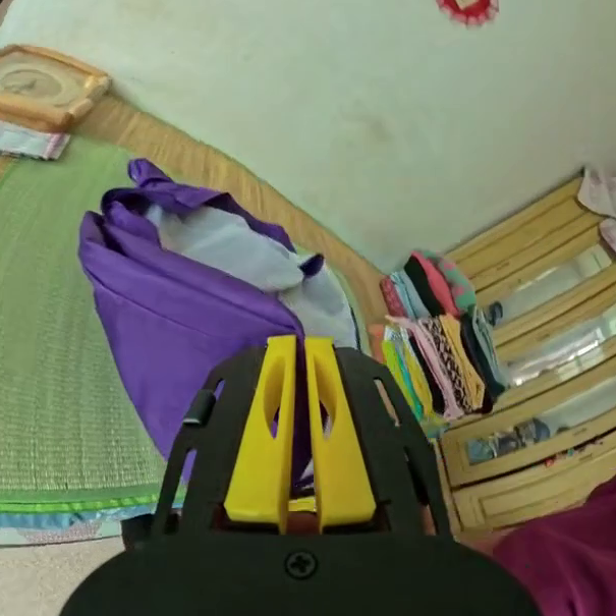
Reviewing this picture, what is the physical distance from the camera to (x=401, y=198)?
66.42 inches

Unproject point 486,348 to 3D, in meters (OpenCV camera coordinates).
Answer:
(1.029, 0.204, 1.456)

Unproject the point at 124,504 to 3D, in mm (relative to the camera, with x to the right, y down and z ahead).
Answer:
(-295, 302, 325)

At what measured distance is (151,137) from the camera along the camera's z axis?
0.88 m

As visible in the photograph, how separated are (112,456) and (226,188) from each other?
1010mm

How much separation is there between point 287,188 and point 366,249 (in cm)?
77.8

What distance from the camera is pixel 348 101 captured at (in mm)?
1134

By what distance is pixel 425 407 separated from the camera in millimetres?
1118

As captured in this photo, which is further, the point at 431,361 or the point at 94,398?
the point at 431,361

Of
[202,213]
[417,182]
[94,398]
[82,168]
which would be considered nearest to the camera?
[94,398]

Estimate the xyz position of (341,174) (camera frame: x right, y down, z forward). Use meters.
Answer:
(0.181, -0.723, 1.471)

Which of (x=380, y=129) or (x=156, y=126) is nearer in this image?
(x=156, y=126)

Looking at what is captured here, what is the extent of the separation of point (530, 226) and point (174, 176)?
7.972 feet

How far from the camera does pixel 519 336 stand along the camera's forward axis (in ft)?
5.96

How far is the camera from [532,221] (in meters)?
1.85

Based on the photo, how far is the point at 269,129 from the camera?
1.18 metres

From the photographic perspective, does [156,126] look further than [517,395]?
No

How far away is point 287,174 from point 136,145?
0.77 m

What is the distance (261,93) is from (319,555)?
138.4 centimetres

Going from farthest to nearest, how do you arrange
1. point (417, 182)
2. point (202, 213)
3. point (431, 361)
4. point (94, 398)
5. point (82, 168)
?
point (417, 182) > point (431, 361) > point (202, 213) > point (82, 168) > point (94, 398)

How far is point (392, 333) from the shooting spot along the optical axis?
1322 millimetres

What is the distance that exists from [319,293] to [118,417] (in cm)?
87.1

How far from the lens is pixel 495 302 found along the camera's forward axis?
77.28 inches
